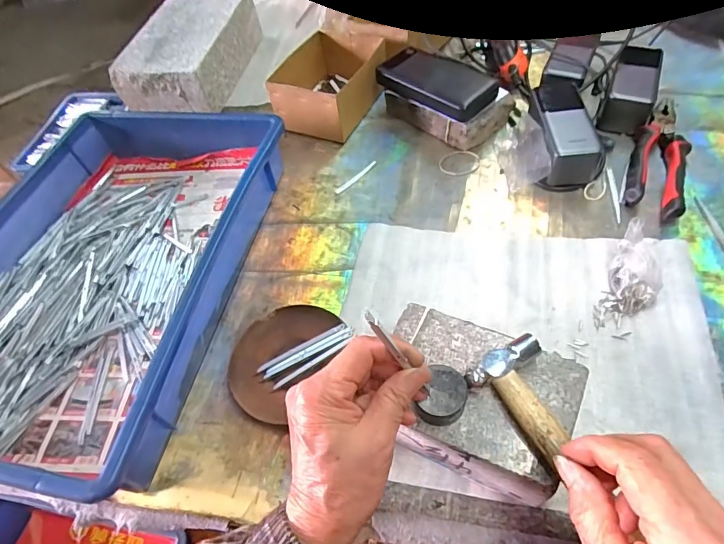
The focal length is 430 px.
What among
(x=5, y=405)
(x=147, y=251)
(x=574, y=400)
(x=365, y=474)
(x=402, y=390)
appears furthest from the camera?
(x=147, y=251)

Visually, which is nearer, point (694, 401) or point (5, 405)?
point (694, 401)

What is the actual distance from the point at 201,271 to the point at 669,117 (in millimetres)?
590

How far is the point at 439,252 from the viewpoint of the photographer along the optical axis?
471 millimetres

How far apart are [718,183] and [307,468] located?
1.812 feet

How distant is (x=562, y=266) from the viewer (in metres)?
0.444

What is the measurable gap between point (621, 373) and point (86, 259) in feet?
1.846

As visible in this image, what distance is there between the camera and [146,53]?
0.630 metres

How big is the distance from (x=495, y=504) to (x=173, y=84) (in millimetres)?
638

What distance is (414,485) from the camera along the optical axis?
341 millimetres

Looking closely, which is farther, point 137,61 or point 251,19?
point 251,19

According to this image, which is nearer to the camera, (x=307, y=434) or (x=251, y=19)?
(x=307, y=434)

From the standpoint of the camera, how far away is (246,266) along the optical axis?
19.39 inches

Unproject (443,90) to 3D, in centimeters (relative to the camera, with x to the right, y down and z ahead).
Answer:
(10.0, -22.3, 53.4)

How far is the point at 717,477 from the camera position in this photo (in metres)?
0.320

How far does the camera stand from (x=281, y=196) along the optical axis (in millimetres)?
554

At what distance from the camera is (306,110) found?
57.7 centimetres

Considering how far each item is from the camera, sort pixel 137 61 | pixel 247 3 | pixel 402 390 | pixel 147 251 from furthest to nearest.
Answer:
pixel 247 3
pixel 137 61
pixel 147 251
pixel 402 390

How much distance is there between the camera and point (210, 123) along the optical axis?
1.881 feet

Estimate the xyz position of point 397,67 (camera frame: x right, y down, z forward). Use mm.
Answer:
(48, -270, 578)

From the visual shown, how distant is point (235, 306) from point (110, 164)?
316 millimetres

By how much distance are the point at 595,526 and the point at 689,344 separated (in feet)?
0.856

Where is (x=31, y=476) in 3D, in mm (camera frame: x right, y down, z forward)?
(-231, 143, 307)
